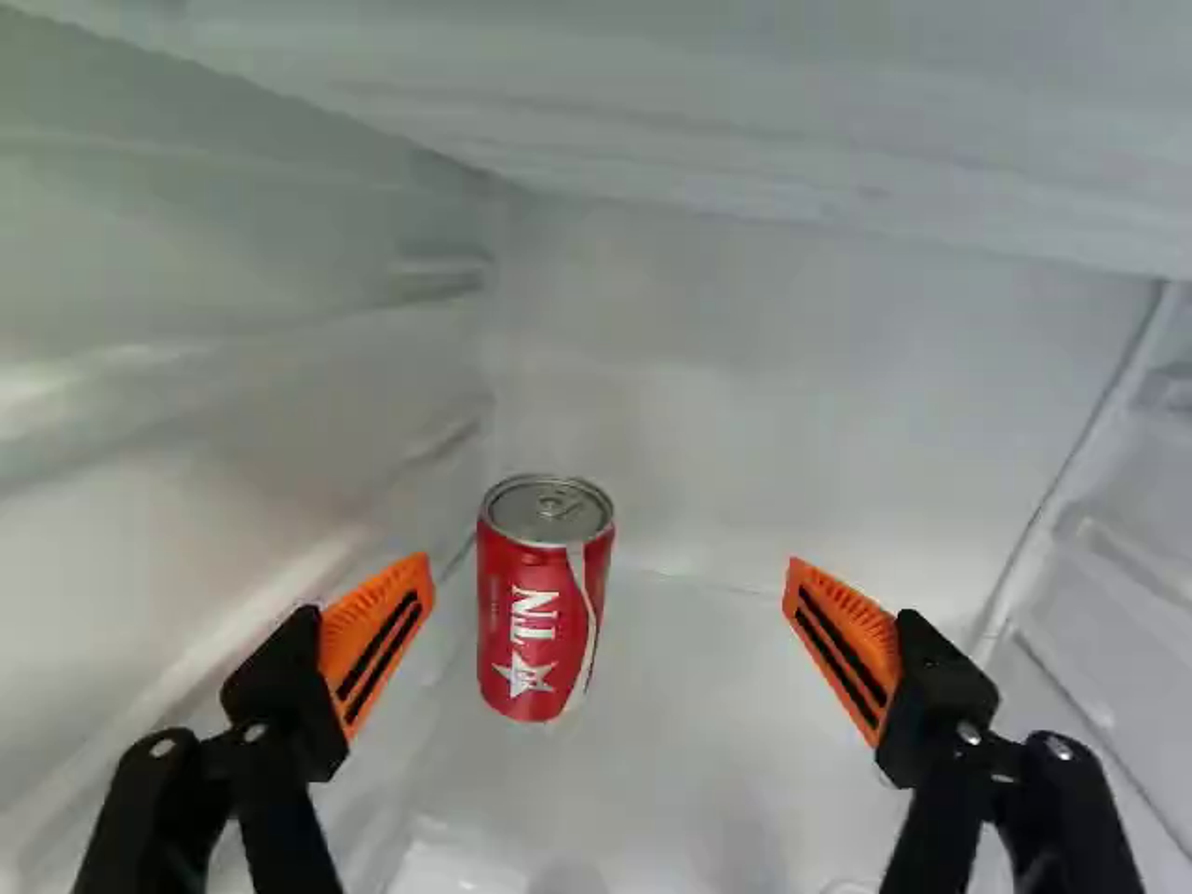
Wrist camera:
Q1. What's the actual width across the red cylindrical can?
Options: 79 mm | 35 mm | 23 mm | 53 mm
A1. 53 mm

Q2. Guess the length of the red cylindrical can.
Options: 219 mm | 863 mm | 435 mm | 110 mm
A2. 110 mm

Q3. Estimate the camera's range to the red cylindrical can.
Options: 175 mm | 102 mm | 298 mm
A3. 175 mm

